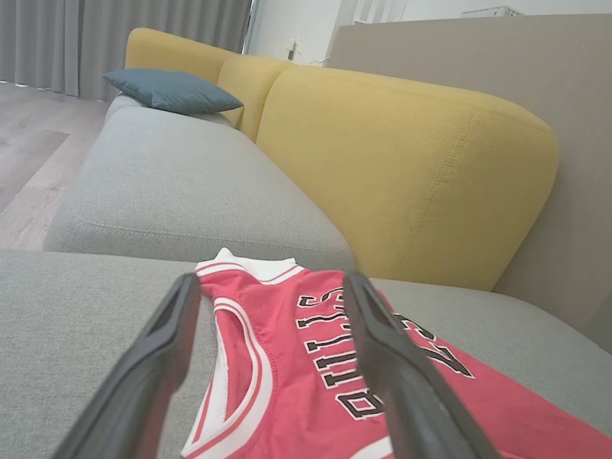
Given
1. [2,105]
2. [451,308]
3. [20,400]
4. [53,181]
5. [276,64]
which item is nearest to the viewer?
[20,400]

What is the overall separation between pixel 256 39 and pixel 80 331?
3.25 meters

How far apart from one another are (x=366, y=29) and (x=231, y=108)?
68.3cm

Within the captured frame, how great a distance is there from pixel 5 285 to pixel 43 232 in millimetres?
894

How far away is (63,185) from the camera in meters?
1.36

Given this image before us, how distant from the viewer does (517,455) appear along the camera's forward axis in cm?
27.4

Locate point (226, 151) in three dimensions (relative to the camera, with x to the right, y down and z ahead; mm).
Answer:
(-238, -232, 1081)

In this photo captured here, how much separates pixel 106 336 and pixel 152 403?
25.3cm

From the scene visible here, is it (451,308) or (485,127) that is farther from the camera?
(485,127)

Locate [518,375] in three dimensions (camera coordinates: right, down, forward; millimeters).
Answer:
(238, 164, 415)

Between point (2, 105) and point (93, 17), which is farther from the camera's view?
point (93, 17)

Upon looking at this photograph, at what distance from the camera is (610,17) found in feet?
2.46

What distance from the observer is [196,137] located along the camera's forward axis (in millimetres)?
1134

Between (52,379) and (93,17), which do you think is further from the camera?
(93,17)

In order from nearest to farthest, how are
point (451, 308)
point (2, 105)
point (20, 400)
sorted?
point (20, 400) → point (451, 308) → point (2, 105)

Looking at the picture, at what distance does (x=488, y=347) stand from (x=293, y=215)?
42.6 centimetres

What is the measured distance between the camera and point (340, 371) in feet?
0.99

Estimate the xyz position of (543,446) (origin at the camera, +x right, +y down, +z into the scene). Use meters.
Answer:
(0.193, 0.176, 0.294)

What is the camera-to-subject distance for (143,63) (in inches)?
96.65

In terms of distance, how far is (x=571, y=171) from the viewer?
2.551 feet

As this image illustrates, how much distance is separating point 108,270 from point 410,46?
4.148ft

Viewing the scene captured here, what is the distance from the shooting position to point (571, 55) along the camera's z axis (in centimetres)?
81.0

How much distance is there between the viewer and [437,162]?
67.7cm
